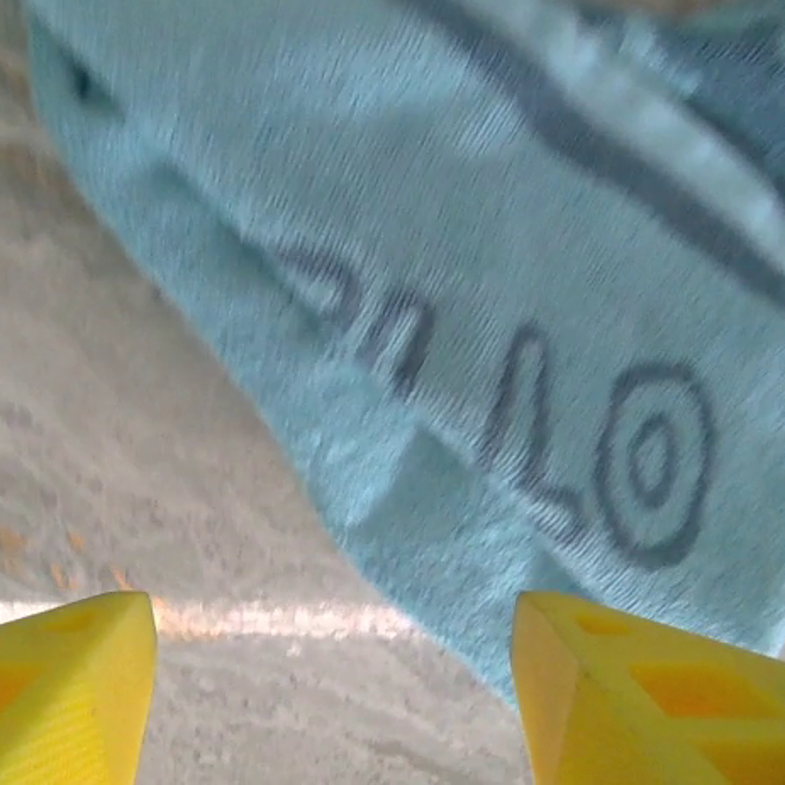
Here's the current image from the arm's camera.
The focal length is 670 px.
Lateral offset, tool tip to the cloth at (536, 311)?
right 4.4 centimeters
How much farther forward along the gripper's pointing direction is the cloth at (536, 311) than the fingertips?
6.9 centimeters
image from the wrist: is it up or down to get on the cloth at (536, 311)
up
